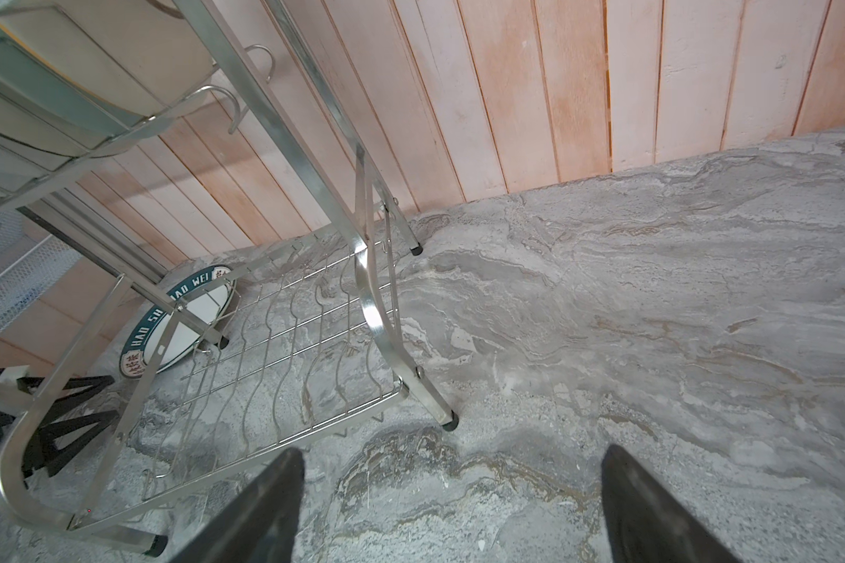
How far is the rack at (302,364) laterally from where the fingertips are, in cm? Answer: left by 19.4
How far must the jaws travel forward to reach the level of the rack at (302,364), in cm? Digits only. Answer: 28.0
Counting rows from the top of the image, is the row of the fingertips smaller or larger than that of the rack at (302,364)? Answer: larger
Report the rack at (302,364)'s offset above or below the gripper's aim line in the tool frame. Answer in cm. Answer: down by 21.1
